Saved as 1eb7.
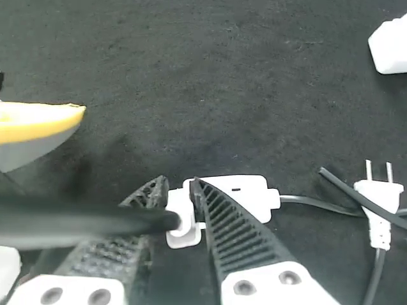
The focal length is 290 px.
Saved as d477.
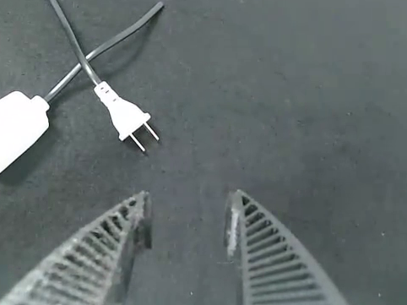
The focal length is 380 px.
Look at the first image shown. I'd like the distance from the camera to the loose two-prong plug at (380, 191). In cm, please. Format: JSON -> {"result_cm": 17.8}
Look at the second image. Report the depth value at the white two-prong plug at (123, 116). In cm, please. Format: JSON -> {"result_cm": 25.0}
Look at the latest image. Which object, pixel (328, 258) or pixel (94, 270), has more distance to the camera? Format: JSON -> {"result": "pixel (328, 258)"}
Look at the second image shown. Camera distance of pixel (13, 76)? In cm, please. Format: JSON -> {"result_cm": 25.2}
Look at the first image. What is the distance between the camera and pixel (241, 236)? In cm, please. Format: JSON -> {"result_cm": 9.4}
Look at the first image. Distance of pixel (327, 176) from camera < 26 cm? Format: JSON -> {"result": true}
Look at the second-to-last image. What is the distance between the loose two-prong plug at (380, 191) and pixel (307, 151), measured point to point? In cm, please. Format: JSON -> {"result_cm": 4.8}
